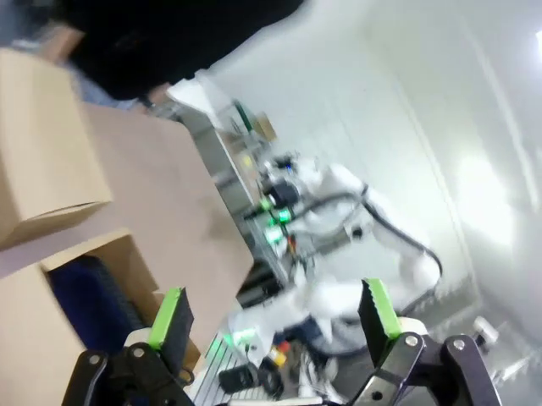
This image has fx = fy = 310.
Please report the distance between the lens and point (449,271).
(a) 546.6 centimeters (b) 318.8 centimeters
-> (b)
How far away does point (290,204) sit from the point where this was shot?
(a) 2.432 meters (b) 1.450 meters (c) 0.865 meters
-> (c)
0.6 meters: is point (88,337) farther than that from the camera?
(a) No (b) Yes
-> (a)
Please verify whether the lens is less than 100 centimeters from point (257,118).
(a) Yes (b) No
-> (b)
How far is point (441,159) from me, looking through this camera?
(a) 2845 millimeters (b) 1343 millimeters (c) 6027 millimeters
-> (a)
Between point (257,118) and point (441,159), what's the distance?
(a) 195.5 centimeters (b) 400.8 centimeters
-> (a)
